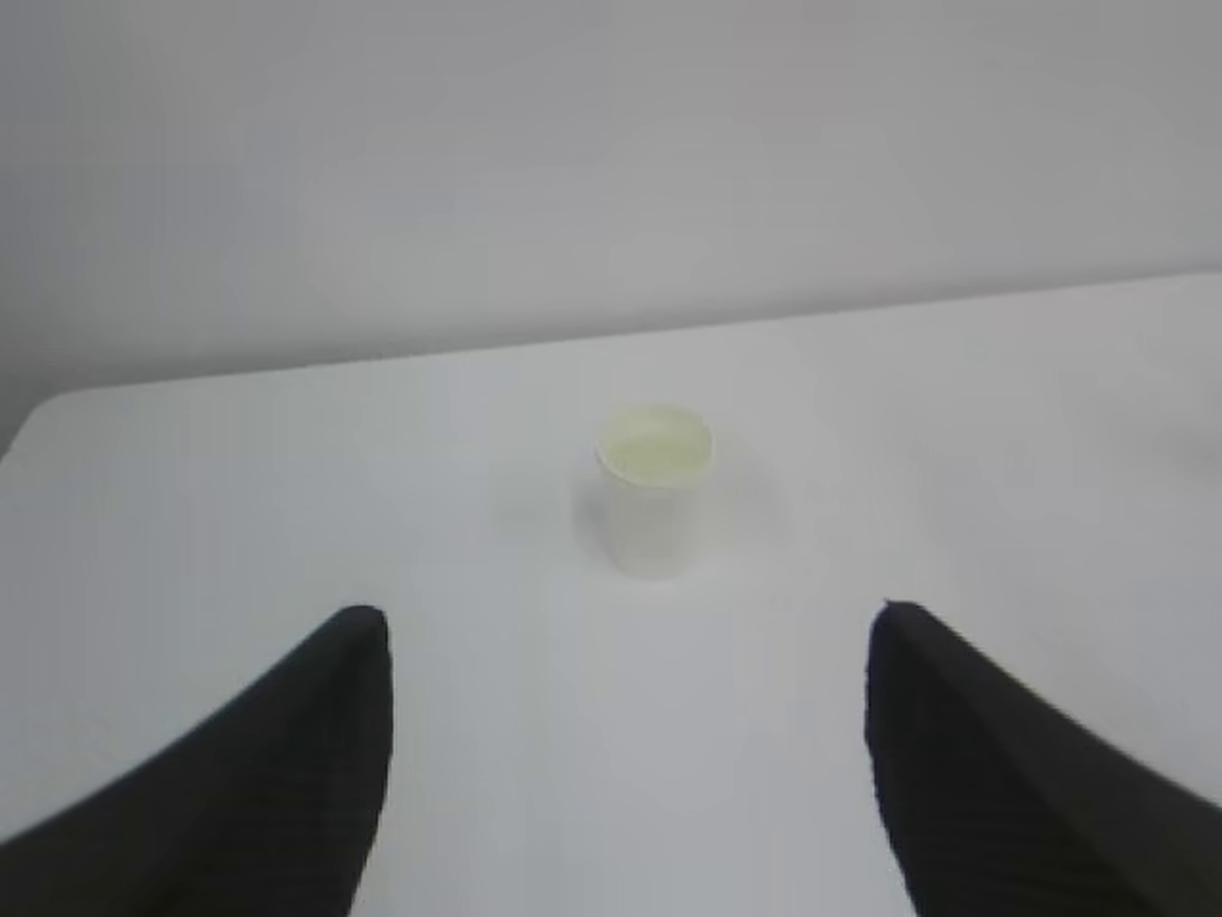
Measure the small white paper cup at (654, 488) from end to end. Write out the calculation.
Actual span: about 9.8 cm
Endpoints: (654, 405), (654, 577)
Span in the image = 577 - 405 = 172 px
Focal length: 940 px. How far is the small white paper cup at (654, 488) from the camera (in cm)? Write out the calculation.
Distance = focal length * actual span / span in the image = 940 * 9.8 / 172 = 53.6 cm
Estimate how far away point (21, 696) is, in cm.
49.4
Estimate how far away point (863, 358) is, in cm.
71.3
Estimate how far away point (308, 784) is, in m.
0.093
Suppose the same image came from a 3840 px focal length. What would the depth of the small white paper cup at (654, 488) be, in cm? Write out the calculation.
Distance = focal length * actual span / span in the image = 3840 * 9.8 / 172 = 218.8 cm
